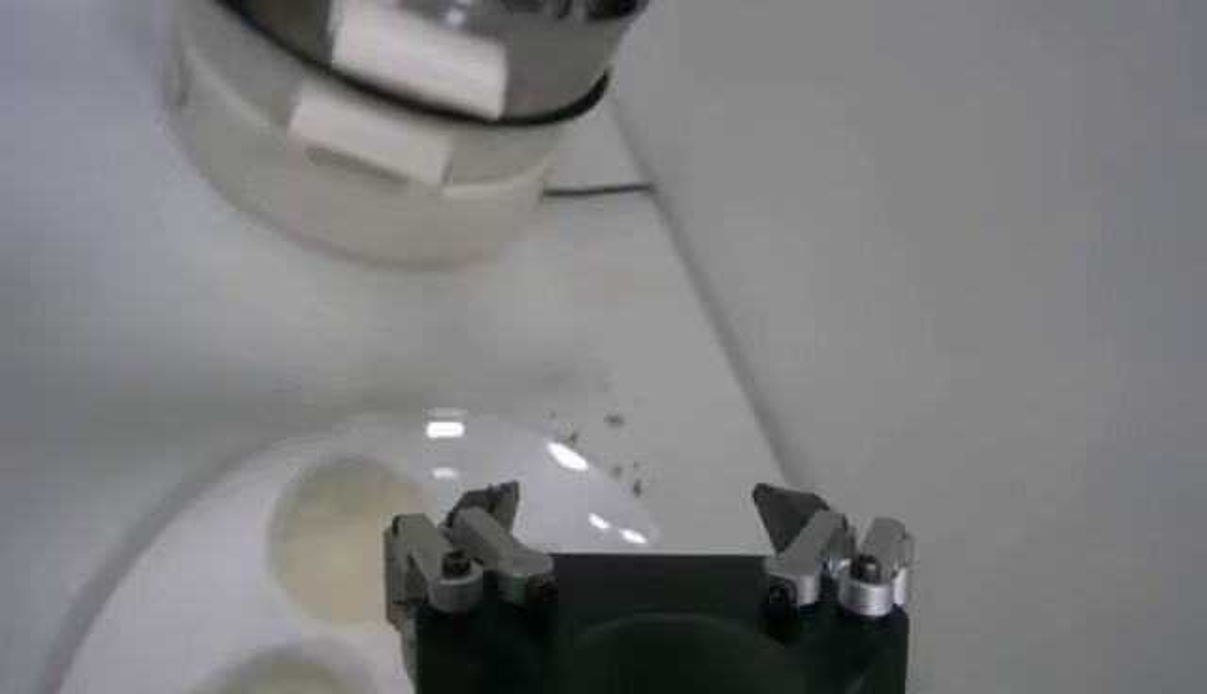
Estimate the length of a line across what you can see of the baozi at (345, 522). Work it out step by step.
Physical size ~ 7.8 cm
Opposite edges: (312, 609), (369, 461)
Size in pixels = sqrt((369 - 312)**2 + (609 - 461)**2) = 159 px
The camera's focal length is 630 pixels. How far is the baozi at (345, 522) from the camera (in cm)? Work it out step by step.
Distance from the camera = focal length * physical size / size in pixels = 630 * 7.8 / 159 = 30.9 cm
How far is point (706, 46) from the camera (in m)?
0.620
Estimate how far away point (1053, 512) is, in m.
0.377
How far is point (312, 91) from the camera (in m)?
0.319
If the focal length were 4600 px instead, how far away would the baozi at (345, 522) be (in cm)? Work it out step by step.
Distance from the camera = focal length * physical size / size in pixels = 4600 * 7.8 / 159 = 225.7 cm
